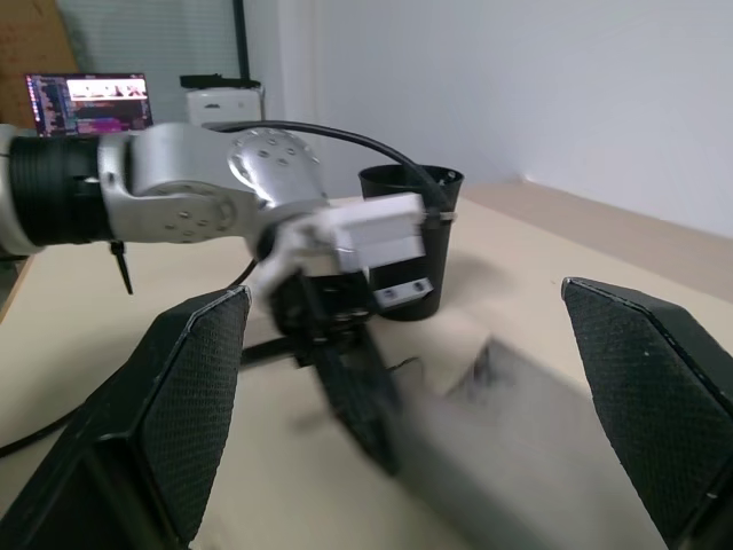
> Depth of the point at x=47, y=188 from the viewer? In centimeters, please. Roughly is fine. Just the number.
21
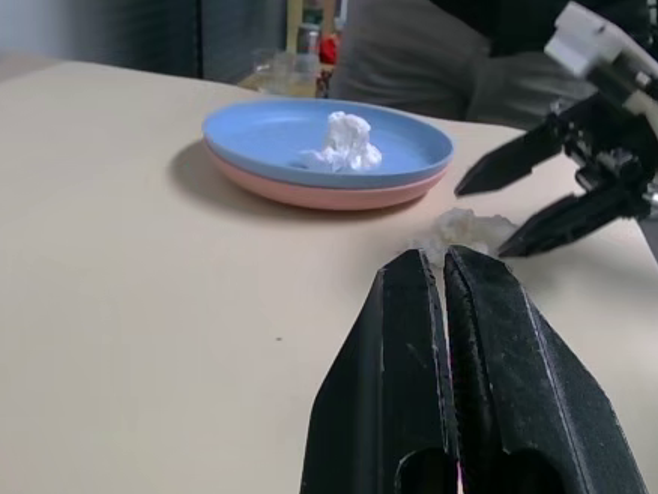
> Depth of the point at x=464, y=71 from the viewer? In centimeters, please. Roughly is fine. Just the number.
79
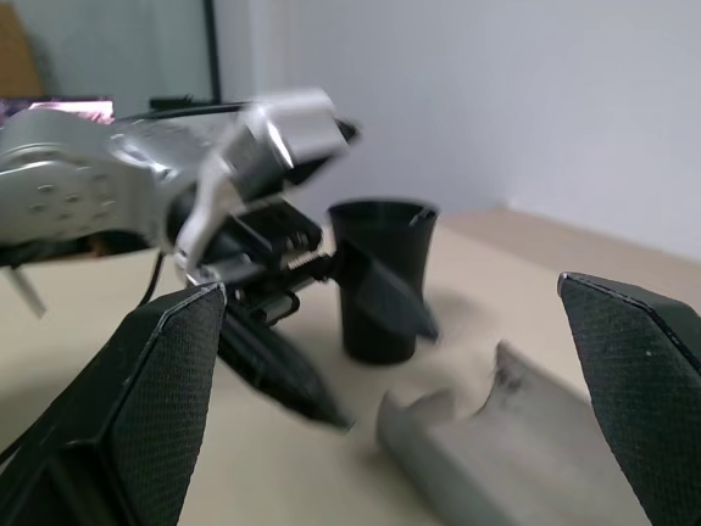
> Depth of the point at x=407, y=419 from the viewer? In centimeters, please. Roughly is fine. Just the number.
24
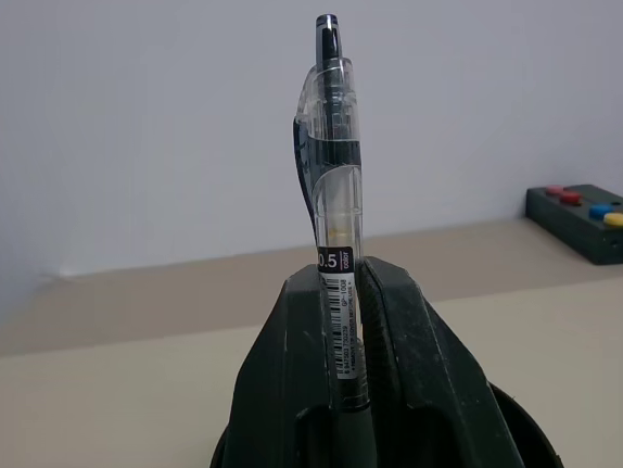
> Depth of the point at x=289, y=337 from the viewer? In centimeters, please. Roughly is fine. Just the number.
7
